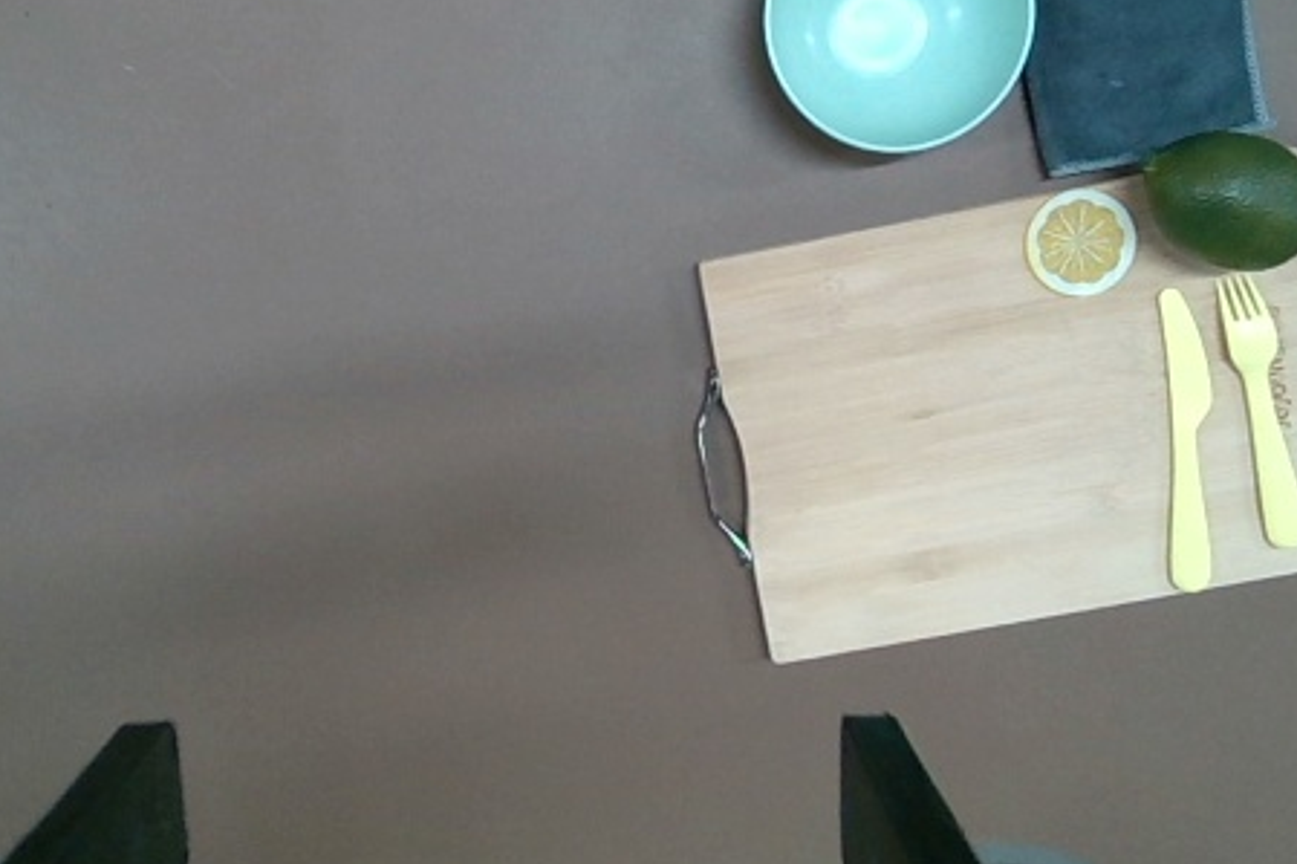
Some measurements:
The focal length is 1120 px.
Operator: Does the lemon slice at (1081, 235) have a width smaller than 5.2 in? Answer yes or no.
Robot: Yes
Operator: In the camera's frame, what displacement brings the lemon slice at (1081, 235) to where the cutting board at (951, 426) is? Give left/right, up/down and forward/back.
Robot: 2.5 in to the left, then 4.1 in down, then 0.7 in forward
